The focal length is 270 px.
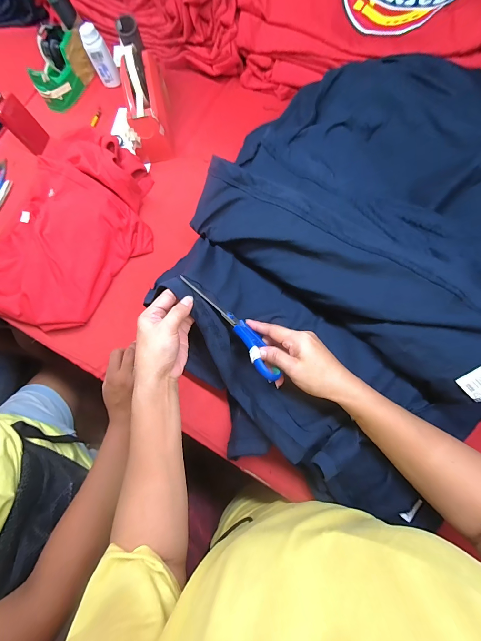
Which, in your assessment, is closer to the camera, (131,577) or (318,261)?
(131,577)

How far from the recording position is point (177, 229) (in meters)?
0.552

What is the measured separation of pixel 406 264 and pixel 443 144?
0.723 ft

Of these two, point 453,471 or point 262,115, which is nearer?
point 453,471

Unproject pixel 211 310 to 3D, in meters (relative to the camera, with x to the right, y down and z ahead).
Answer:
(-0.038, -0.012, 0.355)

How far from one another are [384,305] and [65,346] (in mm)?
526

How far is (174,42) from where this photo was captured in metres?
0.606

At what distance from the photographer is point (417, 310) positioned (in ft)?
1.030

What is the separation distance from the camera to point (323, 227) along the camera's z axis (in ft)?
1.137

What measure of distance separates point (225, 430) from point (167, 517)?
15.5 cm

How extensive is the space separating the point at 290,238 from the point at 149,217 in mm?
330

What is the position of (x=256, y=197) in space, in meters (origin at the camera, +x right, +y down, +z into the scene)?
(0.023, -0.176, 0.398)

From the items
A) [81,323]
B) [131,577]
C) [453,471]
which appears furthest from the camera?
[81,323]

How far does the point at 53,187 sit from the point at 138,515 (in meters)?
0.597

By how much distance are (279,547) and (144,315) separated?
27.1cm

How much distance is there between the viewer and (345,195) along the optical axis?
14.28 inches

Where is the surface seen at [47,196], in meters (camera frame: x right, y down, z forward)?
(-0.386, -0.248, 0.548)

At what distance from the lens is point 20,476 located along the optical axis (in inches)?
14.62

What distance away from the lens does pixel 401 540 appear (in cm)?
23.3

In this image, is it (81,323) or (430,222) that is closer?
(430,222)

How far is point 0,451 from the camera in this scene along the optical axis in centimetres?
37.1

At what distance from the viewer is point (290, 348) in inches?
12.95

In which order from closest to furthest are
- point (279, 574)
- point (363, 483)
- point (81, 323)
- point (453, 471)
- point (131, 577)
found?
point (279, 574) < point (131, 577) < point (453, 471) < point (363, 483) < point (81, 323)
